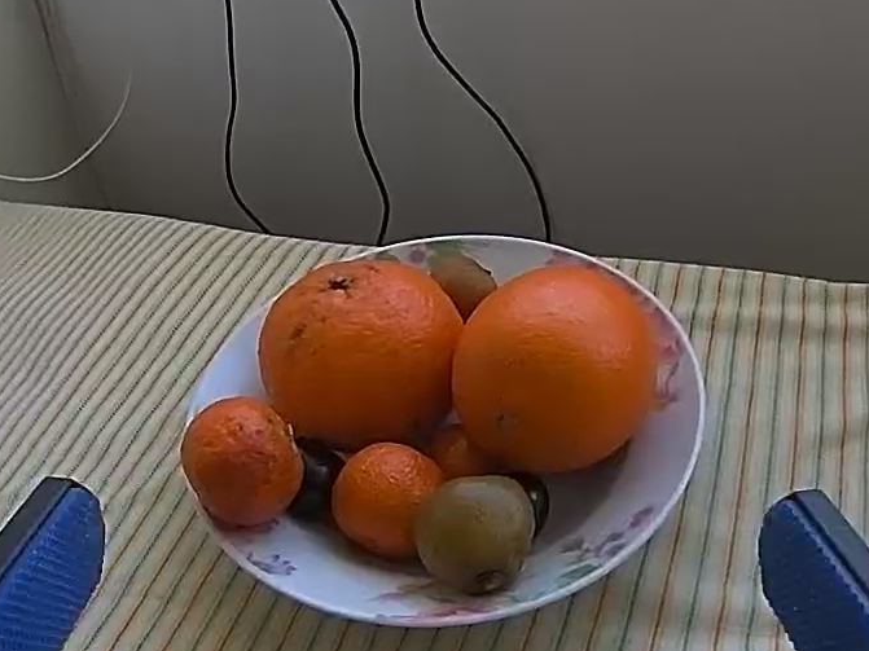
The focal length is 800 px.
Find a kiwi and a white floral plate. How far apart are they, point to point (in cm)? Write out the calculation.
Kiwi: at (474, 531), depth ≈ 20.5 cm
White floral plate: at (611, 507), depth ≈ 23.2 cm
Gap in the image plane ≈ 4.4 cm
Depth gap = 23.2 - 20.5 = 2.7 cm
Total distance = √(gap in the image plane² + depth gap²) = √(4.4² + 2.7²) = 5.2 cm
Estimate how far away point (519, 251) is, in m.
0.328
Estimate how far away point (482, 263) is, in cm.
33.3
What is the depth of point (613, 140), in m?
0.502
